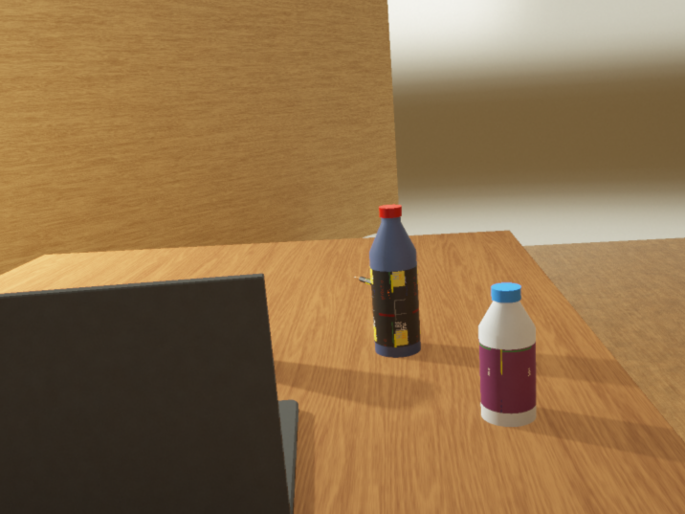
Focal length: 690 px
In terms of depth, which comes first from the camera: the laptop at <126, 413> or the bottle at <507, 360>?
the laptop
Report the point-to-point distance between the surface at <127, 393> and the bottle at <507, 360>.
37.9 cm
What is the distance between the camera and the surface at <533, 382>?
72.0 cm
